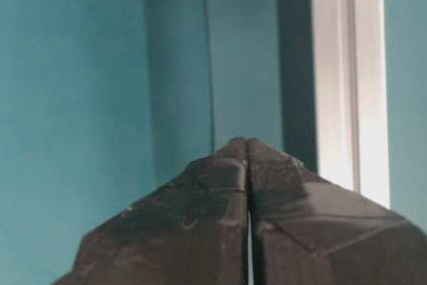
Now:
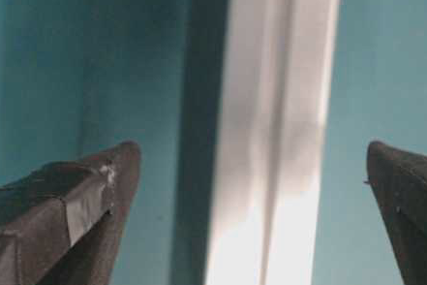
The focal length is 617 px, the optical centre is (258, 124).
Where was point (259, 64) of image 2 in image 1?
[338, 64]
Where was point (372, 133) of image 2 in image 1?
[423, 104]
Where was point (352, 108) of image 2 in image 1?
[407, 87]
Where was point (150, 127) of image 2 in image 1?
[262, 118]
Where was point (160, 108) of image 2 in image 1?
[268, 104]
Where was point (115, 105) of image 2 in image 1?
[236, 105]
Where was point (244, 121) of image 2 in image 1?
[332, 103]
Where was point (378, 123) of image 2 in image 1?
out of view
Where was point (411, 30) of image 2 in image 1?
out of view
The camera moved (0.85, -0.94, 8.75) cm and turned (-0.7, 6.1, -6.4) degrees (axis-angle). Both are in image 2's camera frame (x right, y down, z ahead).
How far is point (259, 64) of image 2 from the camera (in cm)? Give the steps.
Same point in image 1: (338, 64)
Lens distortion: small
Without the rotation = (338, 64) rotated by (0.7, -6.1, 6.4) degrees = (279, 63)
Shift in x = 279 - 259 = 20 px
Pixels from centre = 279 - 258 = 21 px
Depth = (focal length · move right - pixels from centre · move ahead) / shift = (617 · 0.85 - 21 · 8.75) / 20 = (524.45 - 183.75) / 20 = 340.7 / 20 = 17.0 cm
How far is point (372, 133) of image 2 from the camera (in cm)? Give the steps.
Same point in image 1: (423, 104)
Lens distortion: small
Without the rotation = (423, 104) rotated by (0.7, -6.1, 6.4) degrees = (356, 111)
Shift in y = 111 - 133 = -22 px
Pixels from centre = 111 - 124 = -13 px
Depth = (focal length · move down - pixels from centre · move ahead) / shift = (617 · (-0.94) - (-13) · 8.75) / (-22) = (-579.98 - (-113.75)) / (-22) = -466.23 / (-22) = 21.2 cm
